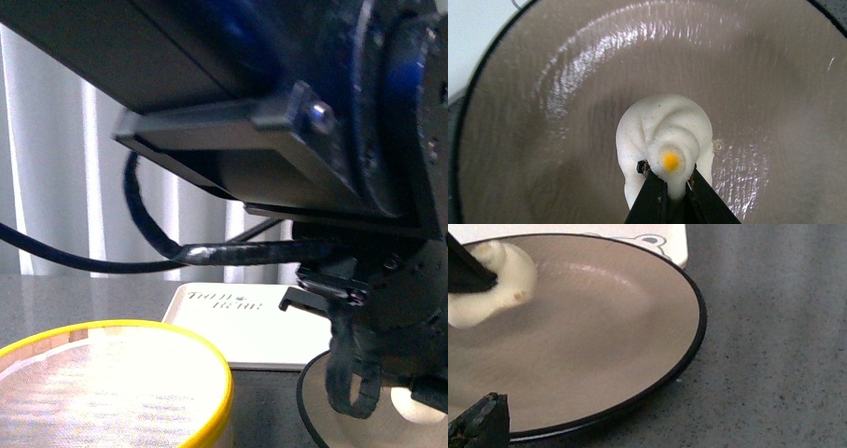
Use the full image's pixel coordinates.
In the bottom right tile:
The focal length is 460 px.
Can you tell how far the bun at (499, 290) is from the camera?
[a] 1.4 inches [b] 5.5 inches [c] 2.7 inches [d] 10.9 inches
[d]
On which side, left or right, of the fingers is the bun at (499, 290)?
[a] left [b] right
[a]
How far forward along the approach axis does the plate at (580, 335) sit relative to the gripper's fingertips?
[a] 21.1 inches [b] 12.7 inches [c] 7.6 inches [d] 4.6 inches
[c]
